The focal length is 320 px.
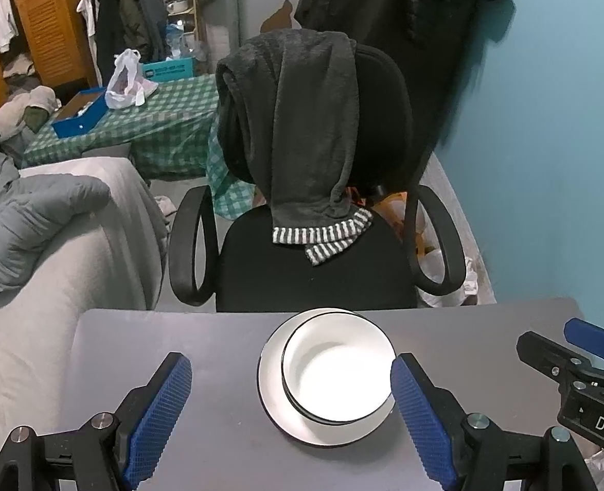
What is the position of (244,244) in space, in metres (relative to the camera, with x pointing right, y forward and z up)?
(-0.140, 0.749, 0.004)

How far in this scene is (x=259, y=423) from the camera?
33.9 centimetres

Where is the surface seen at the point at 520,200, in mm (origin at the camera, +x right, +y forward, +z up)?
(565, 664, 128)

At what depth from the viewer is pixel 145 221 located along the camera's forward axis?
107.1cm

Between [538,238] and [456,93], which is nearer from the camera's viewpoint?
[538,238]

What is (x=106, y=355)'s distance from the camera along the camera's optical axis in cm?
36.2

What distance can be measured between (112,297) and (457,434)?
99.3 centimetres

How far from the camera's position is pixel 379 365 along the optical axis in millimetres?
280

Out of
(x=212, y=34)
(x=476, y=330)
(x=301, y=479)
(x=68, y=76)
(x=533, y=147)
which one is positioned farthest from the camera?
(x=212, y=34)

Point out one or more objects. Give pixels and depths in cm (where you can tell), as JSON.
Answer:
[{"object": "blue wall", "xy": [574, 156]}, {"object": "black office chair", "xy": [316, 275], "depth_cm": 72.1}, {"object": "grey table", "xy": [229, 471], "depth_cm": 30.0}, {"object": "grey quilt", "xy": [8, 245]}, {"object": "white plate", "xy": [271, 389], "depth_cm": 33.6}]

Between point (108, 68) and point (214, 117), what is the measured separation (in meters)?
0.97

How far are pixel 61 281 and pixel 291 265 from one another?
0.63 meters

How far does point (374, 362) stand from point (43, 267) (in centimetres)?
91.1

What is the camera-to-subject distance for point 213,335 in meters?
0.40

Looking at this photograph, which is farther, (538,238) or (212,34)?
(212,34)

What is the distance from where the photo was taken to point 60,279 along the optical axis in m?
0.67

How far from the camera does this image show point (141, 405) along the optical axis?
80mm

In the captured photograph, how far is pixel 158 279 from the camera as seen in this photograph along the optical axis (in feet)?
3.81
